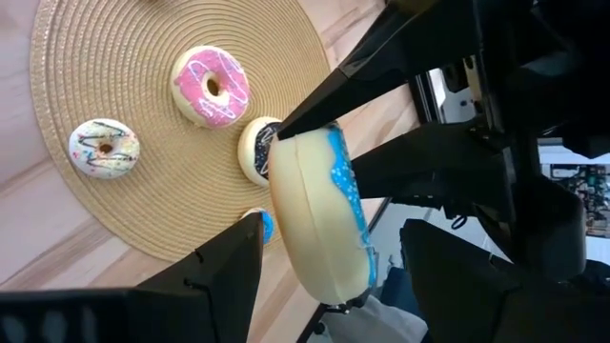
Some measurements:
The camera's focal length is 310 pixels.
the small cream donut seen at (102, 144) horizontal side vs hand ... left
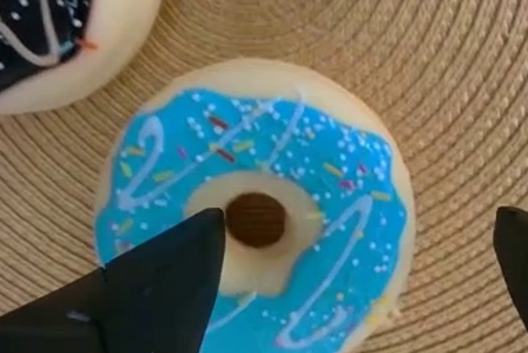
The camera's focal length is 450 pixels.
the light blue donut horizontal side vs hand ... left
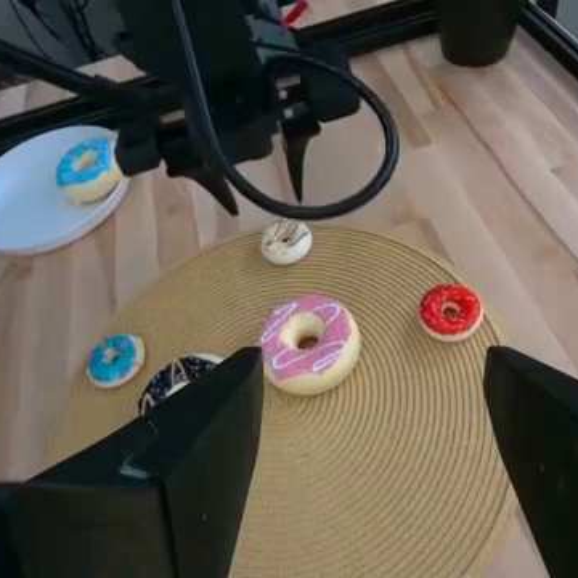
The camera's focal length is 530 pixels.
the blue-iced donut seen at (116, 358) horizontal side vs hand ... left
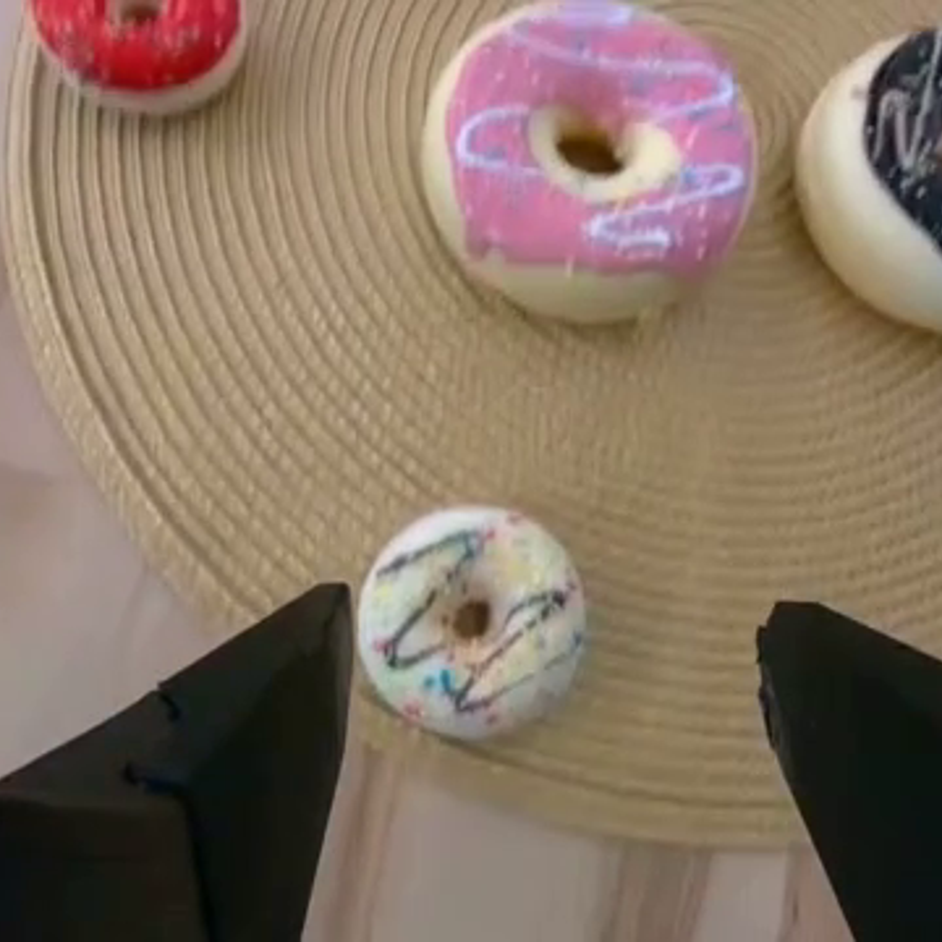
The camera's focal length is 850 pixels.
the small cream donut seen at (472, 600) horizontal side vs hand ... left
